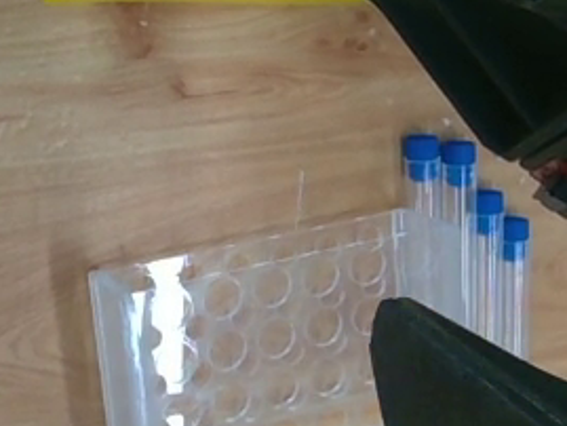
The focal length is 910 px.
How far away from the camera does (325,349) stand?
0.364m

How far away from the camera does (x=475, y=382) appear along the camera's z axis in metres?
0.113

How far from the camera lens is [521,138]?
0.234 metres

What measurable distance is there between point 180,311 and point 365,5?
5.30 inches

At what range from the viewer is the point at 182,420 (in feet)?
1.102

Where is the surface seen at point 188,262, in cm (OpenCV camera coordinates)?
(-3.5, 1.8, 33.0)

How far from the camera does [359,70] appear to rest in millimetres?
358

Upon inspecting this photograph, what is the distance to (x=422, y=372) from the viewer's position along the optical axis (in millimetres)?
131

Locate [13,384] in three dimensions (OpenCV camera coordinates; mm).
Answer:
(-96, 62, 315)

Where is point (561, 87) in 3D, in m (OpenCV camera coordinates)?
(0.061, -0.028, 0.219)

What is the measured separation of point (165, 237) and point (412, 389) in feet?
0.679

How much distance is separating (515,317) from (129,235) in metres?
0.176

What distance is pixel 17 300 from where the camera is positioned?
0.310 metres

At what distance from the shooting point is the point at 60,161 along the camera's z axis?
308 mm

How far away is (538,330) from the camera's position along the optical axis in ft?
1.399
